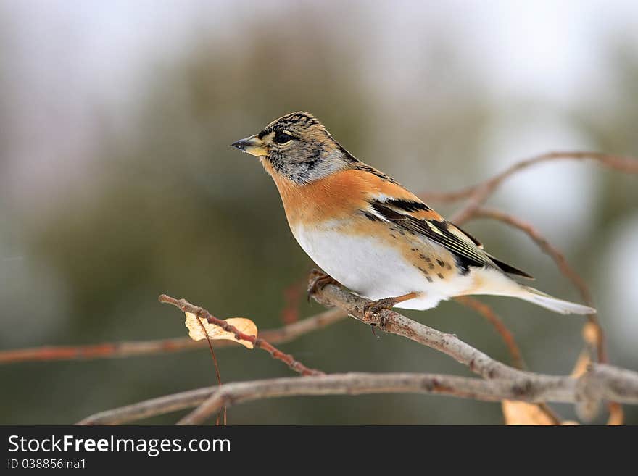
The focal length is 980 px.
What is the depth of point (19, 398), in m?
0.559
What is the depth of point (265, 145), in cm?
41.8
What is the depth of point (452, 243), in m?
0.413
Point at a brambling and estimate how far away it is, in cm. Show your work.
Position in the image: (377, 224)
Edge pixels: (238, 140), (594, 311)
Size in the image = √((594 - 238)² + (311 - 140)²) = 395 px
Real size ≈ 16.5 cm
Distance = focal length × real size / size in the image = 980 × 16.5 / 395 = 40.9 cm
